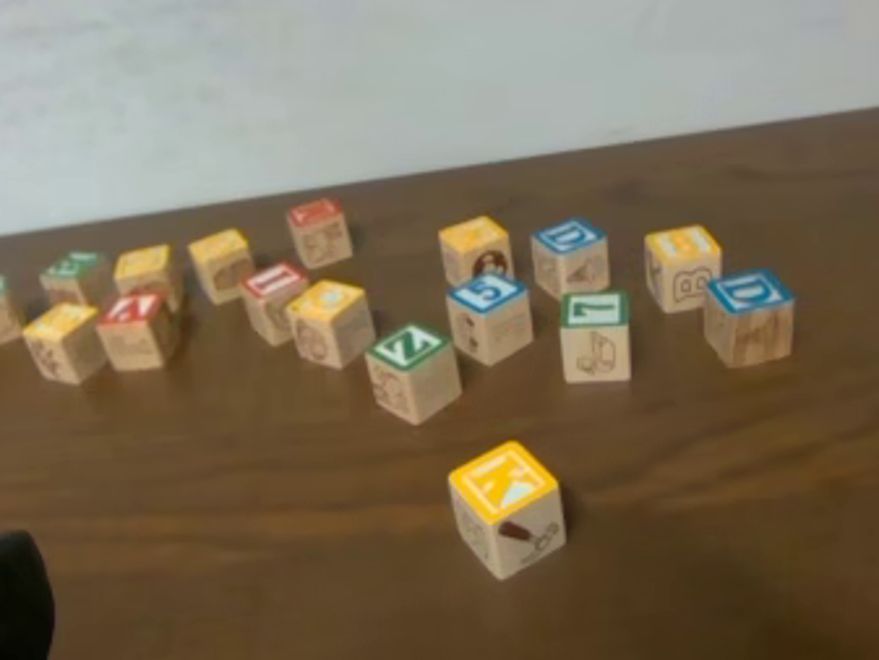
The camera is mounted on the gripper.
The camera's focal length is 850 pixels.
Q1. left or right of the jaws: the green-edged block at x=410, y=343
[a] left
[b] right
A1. [a]

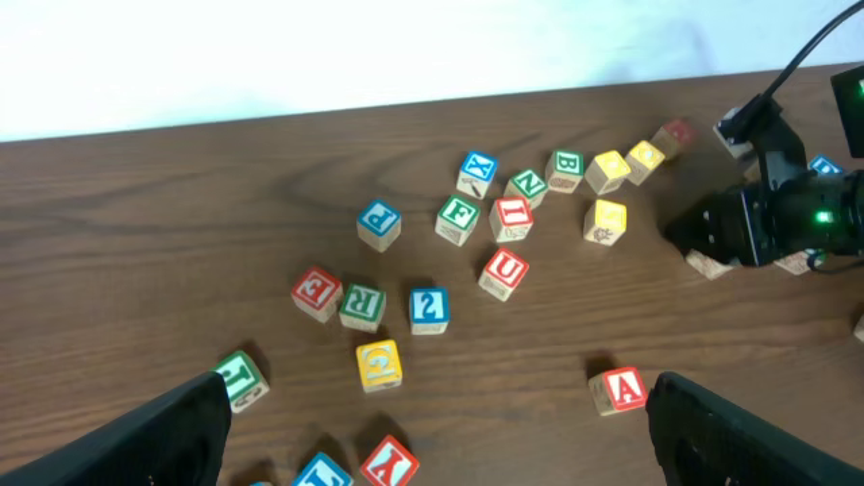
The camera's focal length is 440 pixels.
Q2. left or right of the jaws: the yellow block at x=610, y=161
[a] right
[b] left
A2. [a]

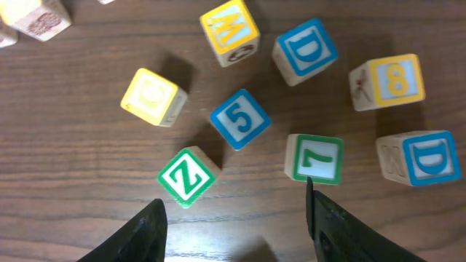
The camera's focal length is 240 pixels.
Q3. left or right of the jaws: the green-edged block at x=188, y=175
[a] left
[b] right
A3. [a]

